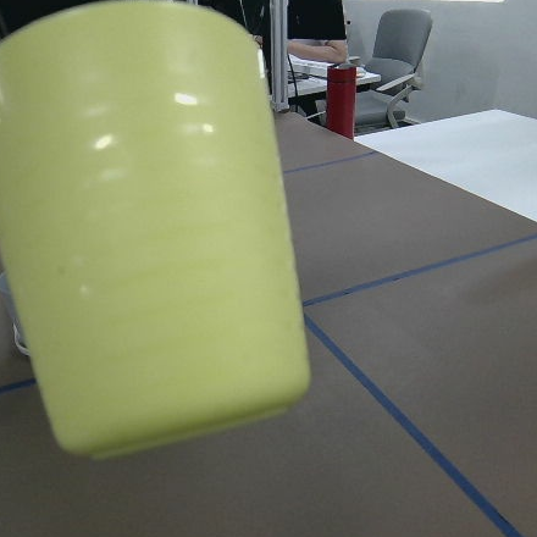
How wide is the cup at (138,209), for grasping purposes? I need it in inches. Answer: About 3.1 inches.
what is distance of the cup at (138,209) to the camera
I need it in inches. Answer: Looks like 5.1 inches.
